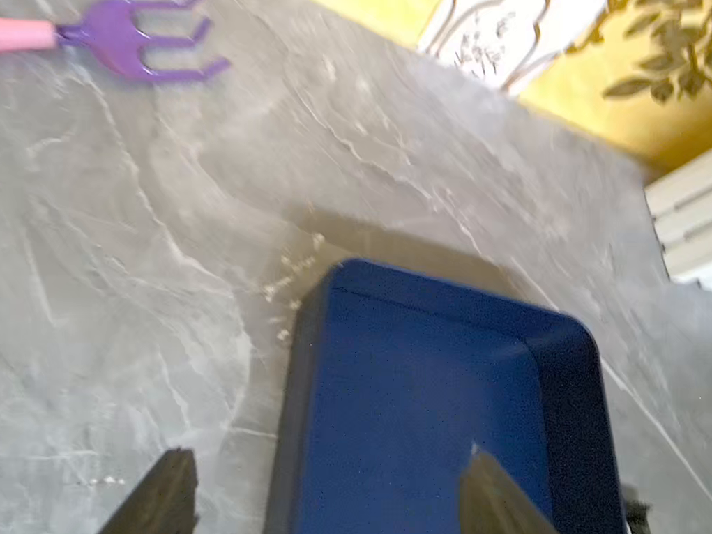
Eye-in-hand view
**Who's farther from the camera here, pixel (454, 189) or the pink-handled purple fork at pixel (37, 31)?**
pixel (454, 189)

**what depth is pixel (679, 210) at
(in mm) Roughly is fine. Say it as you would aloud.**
four hundred fifty-seven millimetres

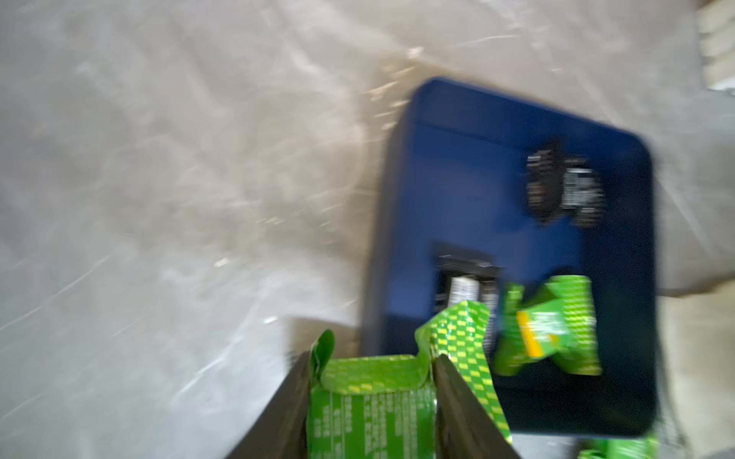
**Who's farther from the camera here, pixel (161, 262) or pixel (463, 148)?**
pixel (463, 148)

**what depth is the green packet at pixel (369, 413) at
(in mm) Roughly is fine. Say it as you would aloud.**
seventy millimetres

